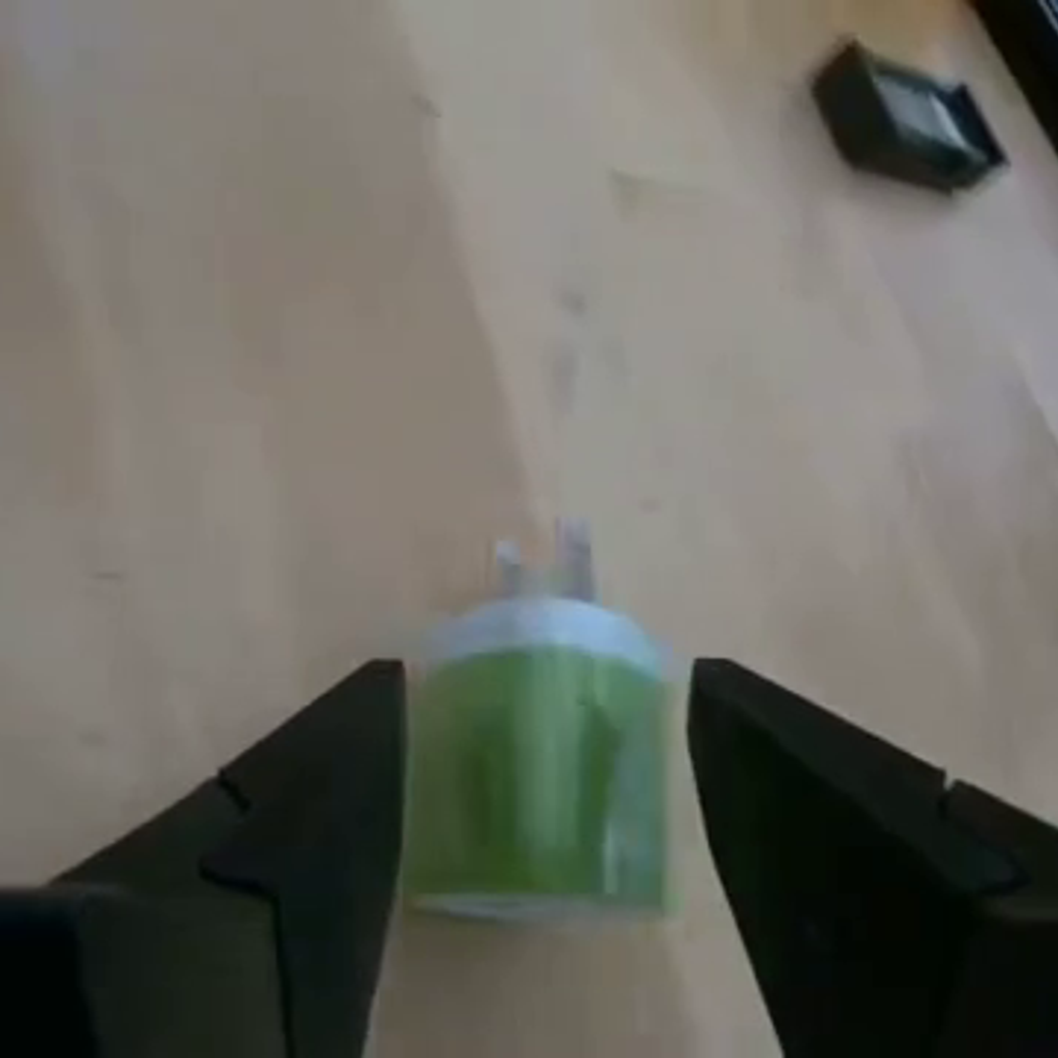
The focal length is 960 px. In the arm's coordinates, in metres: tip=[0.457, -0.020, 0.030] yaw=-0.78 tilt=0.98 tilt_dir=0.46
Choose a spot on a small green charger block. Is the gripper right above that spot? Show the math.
Small green charger block: pixel (539, 703)
Spot straight below the gripper: (544, 697)
Error right in the image ≈ 0.000 m
Error up in the image ≈ -0.001 m
Image right, in the arm's axes = (cos(yaw), sin(yaw)) = (cos(-0.78), sin(-0.78)) = (0.711, -0.703)
Image up, in the arm's axes = (-sin(yaw), cos(yaw)) = (0.703, 0.711)
Move = error right × image right + error up × image up = 0.000 × (0.711, -0.703) + (-0.001) × (0.703, 0.711) = (-0.001, -0.001) m
New position = tip + move = (0.457, -0.020) + (-0.001, -0.001) = (0.456, -0.021) m
Distance to move = √((-0.001)² + (-0.001)²) = 0.001 m
Lined up (within 0.02 m)? 0.001 < 0.02, so yes
